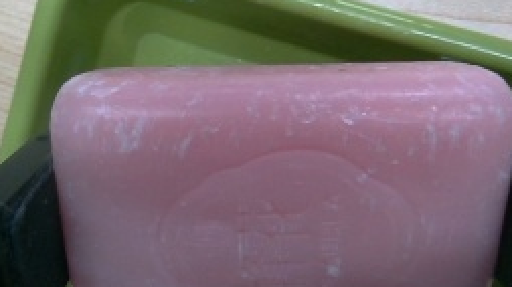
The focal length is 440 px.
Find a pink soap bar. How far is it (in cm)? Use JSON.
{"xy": [282, 193], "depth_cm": 6.8}
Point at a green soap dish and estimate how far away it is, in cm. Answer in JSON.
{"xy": [146, 5], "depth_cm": 11.8}
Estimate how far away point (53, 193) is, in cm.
7.3
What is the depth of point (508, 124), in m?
0.07
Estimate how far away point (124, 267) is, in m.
0.07
